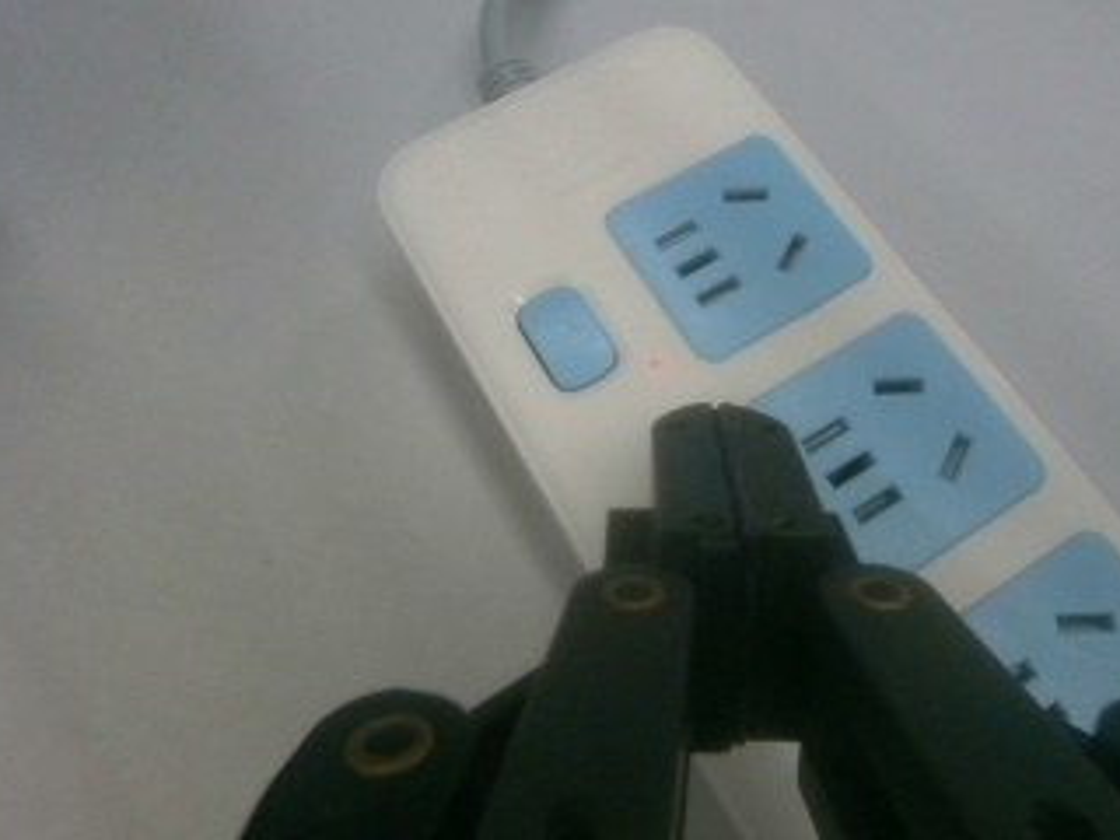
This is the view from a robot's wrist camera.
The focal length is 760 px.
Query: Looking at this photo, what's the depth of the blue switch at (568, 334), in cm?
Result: 12.2
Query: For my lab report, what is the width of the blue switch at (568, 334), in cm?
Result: 1.2
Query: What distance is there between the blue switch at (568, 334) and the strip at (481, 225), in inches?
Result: 1.0
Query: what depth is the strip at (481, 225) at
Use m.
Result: 0.130
